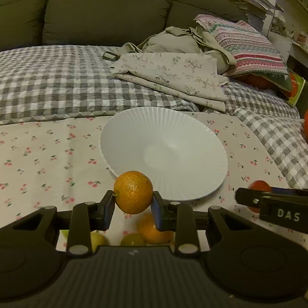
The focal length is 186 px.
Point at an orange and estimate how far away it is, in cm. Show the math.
Position in the image: (133, 192)
Opposite edges: (132, 170), (134, 214)
Size in the image = √((134 − 132)² + (214 − 170)²) = 44 px
Physical size ≈ 3.5 cm
Distance from the camera = focal length × physical size ÷ size in the image = 186 × 3.5 ÷ 44 = 14.8 cm
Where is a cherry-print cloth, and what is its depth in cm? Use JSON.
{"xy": [11, 163], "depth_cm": 27.1}
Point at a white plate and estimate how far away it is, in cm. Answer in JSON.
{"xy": [185, 183], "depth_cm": 26.7}
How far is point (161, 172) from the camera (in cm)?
29.5
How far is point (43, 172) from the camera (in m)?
0.270
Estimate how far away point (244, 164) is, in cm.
32.2
